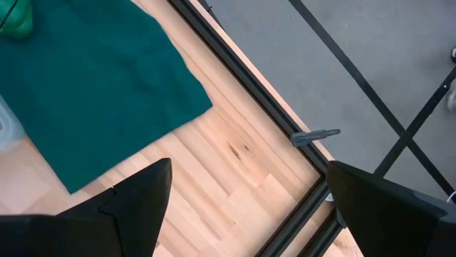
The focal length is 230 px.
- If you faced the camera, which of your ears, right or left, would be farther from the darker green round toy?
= left
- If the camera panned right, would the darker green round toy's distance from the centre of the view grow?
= yes
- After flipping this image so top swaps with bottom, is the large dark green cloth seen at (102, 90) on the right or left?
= left
